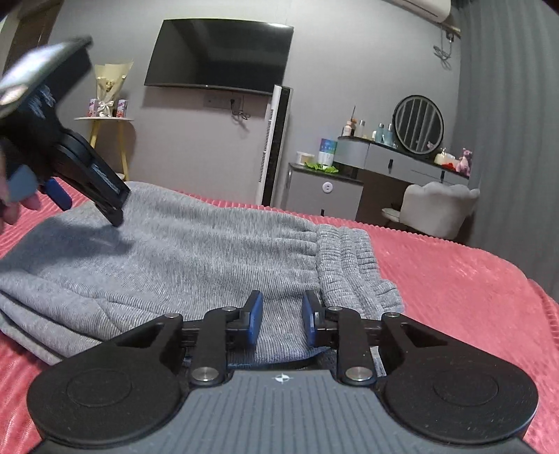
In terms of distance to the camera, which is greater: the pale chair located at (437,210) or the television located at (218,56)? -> The television.
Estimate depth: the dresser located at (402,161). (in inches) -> 53.0in.
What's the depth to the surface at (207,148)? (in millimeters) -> 1704mm.
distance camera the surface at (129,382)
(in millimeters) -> 48mm.
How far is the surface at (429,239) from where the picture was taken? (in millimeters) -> 532mm.
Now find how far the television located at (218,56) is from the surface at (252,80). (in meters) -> 0.310m.
